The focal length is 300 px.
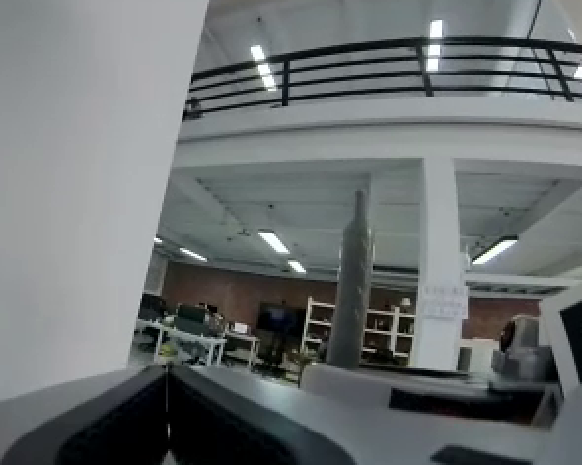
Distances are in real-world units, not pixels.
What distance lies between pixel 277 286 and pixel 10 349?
6890 millimetres

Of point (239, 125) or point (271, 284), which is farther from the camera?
point (271, 284)

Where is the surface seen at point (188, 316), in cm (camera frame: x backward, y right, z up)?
(-529.8, -184.5, -162.0)

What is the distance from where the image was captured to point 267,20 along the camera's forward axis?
485.9cm

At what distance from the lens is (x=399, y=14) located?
438.9 cm

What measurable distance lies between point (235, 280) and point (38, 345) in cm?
685.5

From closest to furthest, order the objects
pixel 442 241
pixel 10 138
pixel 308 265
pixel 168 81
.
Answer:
pixel 10 138 → pixel 168 81 → pixel 442 241 → pixel 308 265

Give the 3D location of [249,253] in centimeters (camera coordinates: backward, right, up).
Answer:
(-647.5, -86.8, -45.1)

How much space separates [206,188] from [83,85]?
3390 mm

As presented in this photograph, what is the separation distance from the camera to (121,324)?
38.8 cm

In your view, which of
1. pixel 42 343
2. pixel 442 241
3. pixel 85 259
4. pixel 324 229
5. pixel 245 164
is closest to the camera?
pixel 42 343

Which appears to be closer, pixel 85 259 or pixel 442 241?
pixel 85 259

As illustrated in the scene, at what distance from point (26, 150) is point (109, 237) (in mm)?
170

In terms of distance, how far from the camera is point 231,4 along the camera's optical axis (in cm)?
335.7

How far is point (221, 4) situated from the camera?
3346 millimetres

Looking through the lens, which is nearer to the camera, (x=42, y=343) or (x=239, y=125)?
(x=42, y=343)

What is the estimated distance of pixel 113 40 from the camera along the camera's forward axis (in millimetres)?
331

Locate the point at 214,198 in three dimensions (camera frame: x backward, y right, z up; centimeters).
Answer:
(-383.5, -98.6, 45.9)

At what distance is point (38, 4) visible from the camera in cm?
20.3

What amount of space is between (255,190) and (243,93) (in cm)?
112.0

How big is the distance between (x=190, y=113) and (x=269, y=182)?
1.175 meters

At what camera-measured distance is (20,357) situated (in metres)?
0.219

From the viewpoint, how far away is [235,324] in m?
6.720
